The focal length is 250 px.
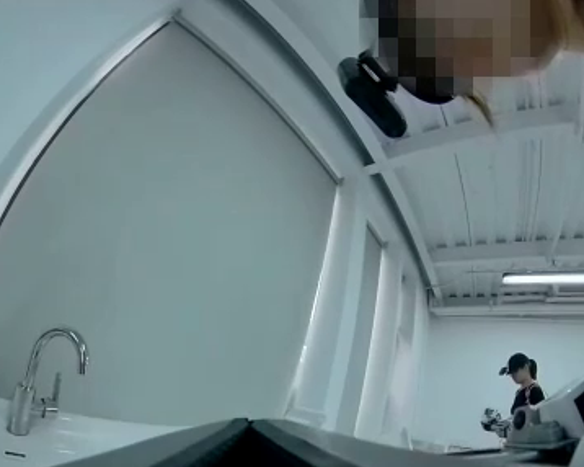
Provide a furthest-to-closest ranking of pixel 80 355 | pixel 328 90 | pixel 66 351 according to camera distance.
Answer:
pixel 328 90, pixel 66 351, pixel 80 355

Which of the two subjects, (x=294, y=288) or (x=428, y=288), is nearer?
(x=294, y=288)

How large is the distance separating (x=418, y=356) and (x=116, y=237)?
11.636ft

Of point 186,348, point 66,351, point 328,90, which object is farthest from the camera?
point 328,90

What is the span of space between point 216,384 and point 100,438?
568mm

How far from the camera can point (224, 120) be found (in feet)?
3.976

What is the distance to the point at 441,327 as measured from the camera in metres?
3.451

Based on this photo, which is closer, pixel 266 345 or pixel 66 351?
pixel 66 351

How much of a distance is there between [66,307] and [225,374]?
0.689m

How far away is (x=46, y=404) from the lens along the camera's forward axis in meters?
0.271

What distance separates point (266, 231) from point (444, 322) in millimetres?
3596

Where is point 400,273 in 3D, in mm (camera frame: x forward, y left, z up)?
(2531, -1141, -375)

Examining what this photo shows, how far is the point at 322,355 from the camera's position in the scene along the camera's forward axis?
135.5 centimetres

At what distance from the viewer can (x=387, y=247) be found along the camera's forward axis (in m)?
2.732

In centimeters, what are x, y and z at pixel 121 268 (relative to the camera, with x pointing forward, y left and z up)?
(68.0, 54.6, -8.8)

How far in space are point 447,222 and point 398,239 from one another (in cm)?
65.5

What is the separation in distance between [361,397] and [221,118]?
2.386 m

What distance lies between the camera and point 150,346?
2.255 ft

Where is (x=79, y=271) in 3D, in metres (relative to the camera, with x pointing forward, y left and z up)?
(0.570, 0.627, -0.078)

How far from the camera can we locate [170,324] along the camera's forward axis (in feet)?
2.524

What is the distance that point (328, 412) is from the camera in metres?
1.196

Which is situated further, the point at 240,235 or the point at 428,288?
the point at 428,288

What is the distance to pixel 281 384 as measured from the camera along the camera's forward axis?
3.843ft
